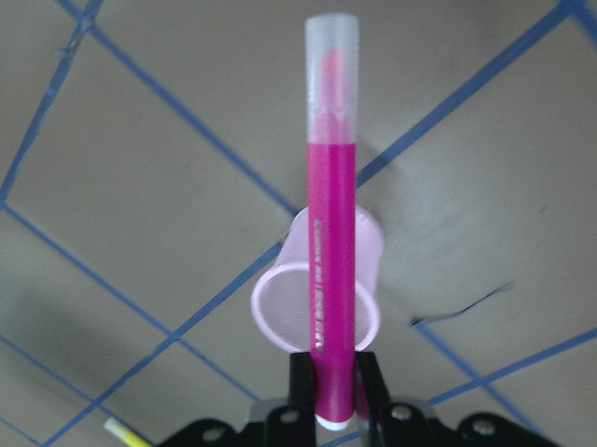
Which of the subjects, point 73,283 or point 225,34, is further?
point 73,283

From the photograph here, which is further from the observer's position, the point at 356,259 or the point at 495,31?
the point at 356,259

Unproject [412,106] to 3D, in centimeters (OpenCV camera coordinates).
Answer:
(7.9, -8.3, 31.4)

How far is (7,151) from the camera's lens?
432mm

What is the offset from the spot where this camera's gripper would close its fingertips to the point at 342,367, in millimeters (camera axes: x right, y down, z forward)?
(2, -12, -18)

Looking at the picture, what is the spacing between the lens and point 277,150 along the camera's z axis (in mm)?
360

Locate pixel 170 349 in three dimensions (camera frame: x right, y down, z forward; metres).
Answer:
(-0.171, 0.165, 0.549)

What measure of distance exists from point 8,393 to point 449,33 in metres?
0.868

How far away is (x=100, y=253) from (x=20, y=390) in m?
0.424

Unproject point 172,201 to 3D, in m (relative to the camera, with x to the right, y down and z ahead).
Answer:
(-0.128, -0.018, 0.417)

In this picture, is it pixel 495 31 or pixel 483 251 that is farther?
pixel 483 251

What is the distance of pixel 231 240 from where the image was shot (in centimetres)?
42.6

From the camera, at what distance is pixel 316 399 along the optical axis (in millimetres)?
145

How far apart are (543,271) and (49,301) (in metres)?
0.568

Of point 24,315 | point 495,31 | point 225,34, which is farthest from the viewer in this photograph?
point 24,315

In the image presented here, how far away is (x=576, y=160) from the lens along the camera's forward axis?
0.307m

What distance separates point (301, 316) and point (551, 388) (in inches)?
11.49

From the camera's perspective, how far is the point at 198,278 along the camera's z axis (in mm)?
467

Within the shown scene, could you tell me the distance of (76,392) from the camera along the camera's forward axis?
0.673 m

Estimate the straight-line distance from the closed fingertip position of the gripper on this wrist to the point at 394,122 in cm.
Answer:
21.9

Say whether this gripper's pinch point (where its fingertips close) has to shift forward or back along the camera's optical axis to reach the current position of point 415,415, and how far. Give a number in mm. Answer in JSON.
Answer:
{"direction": "back", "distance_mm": 47}

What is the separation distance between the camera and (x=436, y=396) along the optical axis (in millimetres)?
477

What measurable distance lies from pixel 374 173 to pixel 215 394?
398 millimetres

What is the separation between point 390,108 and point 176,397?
0.505 metres

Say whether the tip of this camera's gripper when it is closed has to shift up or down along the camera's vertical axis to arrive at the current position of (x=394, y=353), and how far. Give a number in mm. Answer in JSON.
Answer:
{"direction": "down", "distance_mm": 81}

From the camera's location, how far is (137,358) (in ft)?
1.903

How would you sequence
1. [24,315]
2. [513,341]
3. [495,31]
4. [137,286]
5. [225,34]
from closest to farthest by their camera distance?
[495,31]
[225,34]
[513,341]
[137,286]
[24,315]
